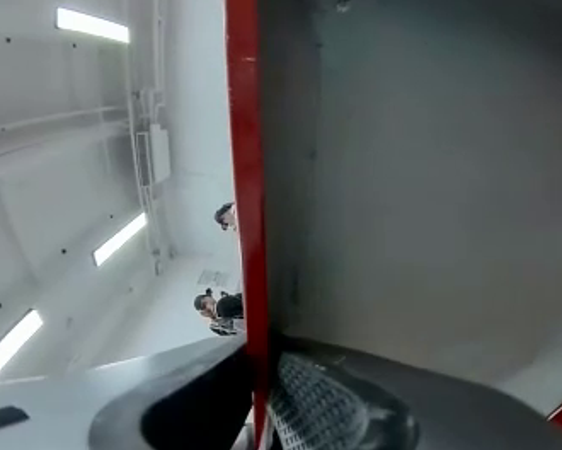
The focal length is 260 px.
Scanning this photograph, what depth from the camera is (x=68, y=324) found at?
2.567 metres

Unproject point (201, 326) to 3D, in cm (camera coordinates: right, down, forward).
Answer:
(-118.6, 155.5, 366.5)

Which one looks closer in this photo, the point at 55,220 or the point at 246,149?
the point at 246,149

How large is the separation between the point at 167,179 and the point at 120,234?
175.9 cm

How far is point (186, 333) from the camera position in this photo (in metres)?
3.513

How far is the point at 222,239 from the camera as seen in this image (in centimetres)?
497.2

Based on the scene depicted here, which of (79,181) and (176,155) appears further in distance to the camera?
(176,155)

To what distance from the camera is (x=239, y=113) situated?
0.064 m

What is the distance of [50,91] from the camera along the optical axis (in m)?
2.153

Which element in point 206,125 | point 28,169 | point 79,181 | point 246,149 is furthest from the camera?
point 206,125

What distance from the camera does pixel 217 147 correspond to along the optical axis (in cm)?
411.8

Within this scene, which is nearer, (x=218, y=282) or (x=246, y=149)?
(x=246, y=149)

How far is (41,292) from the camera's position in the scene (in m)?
2.239

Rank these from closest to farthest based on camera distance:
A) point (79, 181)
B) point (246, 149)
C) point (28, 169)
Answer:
point (246, 149)
point (28, 169)
point (79, 181)

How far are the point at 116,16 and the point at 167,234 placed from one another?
13.312 ft

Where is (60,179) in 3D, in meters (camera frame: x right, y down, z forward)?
(-2.693, -0.527, 2.476)

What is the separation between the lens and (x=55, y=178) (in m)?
2.392

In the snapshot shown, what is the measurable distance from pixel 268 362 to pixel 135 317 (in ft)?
14.406

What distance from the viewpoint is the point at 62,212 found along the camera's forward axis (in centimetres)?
255.2

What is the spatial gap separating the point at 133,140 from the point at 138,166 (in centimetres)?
41.7

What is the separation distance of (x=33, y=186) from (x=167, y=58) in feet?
9.230

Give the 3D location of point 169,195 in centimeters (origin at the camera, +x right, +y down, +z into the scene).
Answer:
(-212.0, -55.6, 457.7)

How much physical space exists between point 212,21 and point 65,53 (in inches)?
85.00
